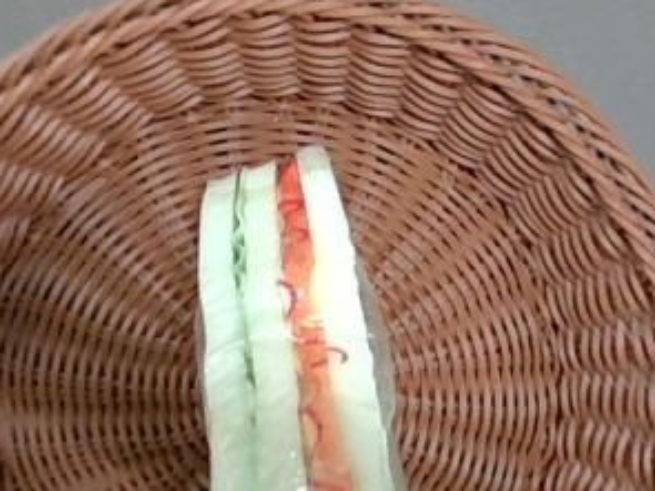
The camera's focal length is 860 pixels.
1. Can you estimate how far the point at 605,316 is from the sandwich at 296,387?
around 5.2 in
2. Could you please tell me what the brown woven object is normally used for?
It is normally used for holding or carrying things.
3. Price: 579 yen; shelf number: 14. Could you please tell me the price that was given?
579 yen.
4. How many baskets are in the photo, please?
Just one.
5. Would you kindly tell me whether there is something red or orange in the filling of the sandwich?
Yes, there is.
